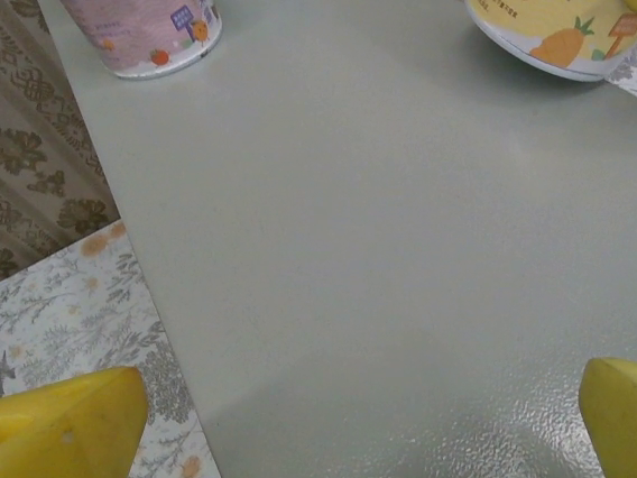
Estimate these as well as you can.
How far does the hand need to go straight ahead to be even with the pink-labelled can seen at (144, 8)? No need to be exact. Around 17 cm
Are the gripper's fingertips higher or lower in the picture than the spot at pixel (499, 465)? Higher
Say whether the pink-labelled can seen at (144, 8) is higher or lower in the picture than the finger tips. Higher
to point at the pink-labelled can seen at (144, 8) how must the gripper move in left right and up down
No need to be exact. Left: 11 cm, then up: 7 cm
